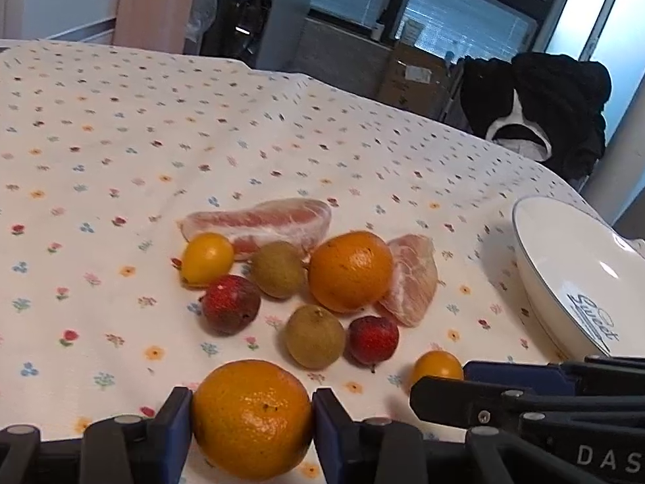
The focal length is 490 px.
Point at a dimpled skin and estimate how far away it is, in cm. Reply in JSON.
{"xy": [252, 418], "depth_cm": 13.2}
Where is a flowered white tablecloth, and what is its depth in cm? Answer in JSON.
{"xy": [10, 213], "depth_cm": 24.3}
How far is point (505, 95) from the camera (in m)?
1.071
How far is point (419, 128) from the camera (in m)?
0.494
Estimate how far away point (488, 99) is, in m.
1.091
